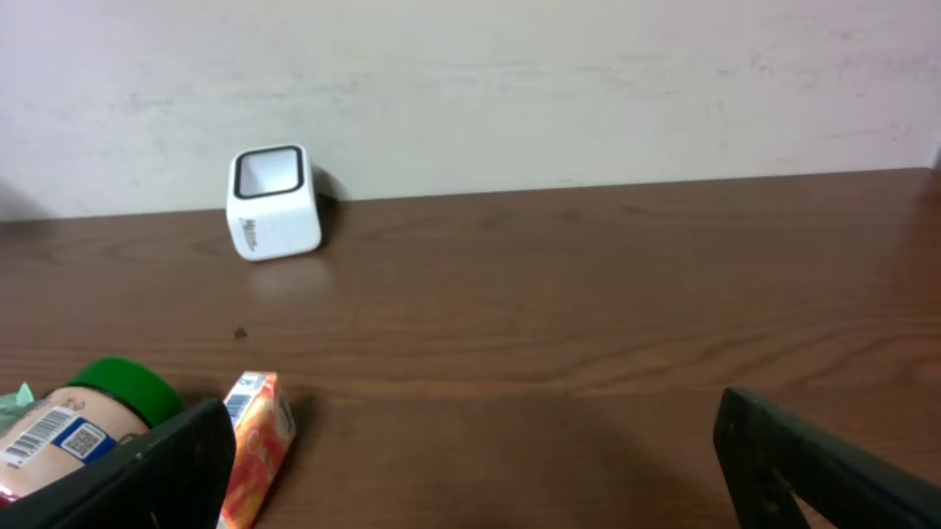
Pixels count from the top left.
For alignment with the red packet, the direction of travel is left.
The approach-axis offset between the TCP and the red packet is 12.9 centimetres.
